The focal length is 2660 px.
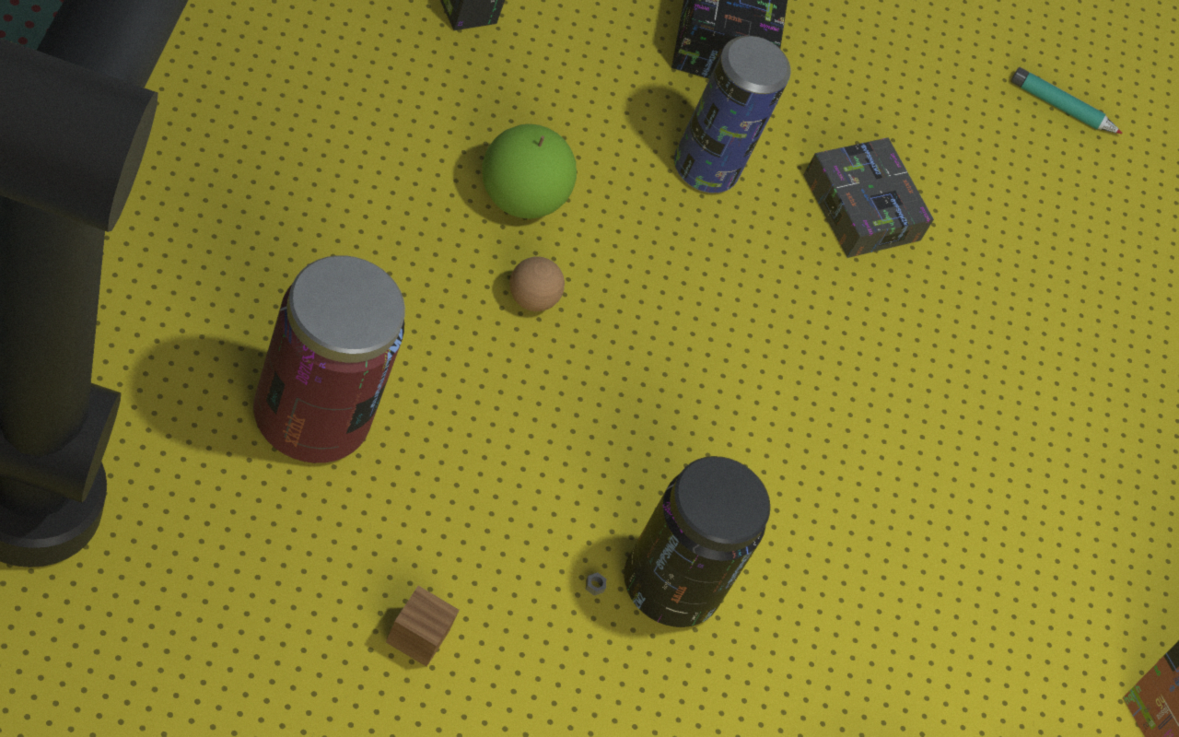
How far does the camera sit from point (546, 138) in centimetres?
194.5

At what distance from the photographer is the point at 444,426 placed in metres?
1.868

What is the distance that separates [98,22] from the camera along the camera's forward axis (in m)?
1.318

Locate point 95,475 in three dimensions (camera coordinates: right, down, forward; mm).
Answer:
(-315, 68, 1699)

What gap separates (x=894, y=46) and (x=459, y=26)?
36.7 centimetres

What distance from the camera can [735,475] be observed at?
5.763ft

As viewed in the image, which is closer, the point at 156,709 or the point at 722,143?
the point at 156,709

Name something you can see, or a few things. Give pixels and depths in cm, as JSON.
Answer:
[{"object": "ball", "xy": [537, 284], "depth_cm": 190.8}, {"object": "can", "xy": [731, 113], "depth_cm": 195.5}]

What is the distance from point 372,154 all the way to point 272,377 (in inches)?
10.63

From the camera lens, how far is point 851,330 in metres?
2.004

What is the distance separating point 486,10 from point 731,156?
22.7 cm

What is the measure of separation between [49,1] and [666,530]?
1.267 m

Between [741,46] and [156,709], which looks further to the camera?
[741,46]

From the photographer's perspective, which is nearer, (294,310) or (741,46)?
(294,310)

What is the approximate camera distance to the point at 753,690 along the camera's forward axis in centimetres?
181.9

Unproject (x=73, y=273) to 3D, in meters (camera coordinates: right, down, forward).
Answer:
(-0.269, -0.050, 1.389)

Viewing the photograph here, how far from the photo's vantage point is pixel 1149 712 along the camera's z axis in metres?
1.866

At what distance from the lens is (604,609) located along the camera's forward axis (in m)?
1.823
